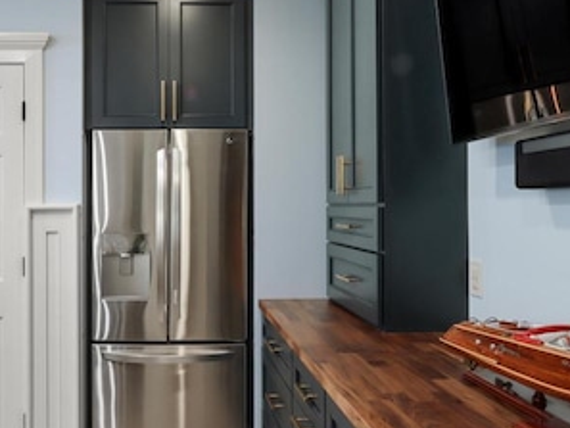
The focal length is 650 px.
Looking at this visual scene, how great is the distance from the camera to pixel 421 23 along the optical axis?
2108 mm

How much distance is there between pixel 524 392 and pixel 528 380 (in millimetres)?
303

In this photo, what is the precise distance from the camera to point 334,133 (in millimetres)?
2645

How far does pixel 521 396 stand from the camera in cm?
137

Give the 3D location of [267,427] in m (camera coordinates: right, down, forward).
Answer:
(-0.08, 0.85, 2.61)

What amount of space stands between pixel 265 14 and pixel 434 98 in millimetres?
1100

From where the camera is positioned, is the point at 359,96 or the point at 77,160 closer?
the point at 359,96

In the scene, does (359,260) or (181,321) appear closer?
(359,260)

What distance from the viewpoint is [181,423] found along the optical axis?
2.85 meters

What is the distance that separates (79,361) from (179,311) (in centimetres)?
49

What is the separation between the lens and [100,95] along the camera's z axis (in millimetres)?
2845

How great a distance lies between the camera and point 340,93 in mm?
2534

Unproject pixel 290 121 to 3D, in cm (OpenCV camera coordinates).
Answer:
(2, -42, 293)

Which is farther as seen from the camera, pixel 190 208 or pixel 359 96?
pixel 190 208

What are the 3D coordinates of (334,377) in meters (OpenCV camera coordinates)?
(0.11, 0.38, 1.53)

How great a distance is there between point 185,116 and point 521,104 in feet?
5.58

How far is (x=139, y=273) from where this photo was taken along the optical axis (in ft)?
9.33

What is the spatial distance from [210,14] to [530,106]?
71.9 inches

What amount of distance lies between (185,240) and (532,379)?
1.92m

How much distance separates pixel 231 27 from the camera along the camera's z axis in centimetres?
293

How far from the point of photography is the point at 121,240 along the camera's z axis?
2.83m
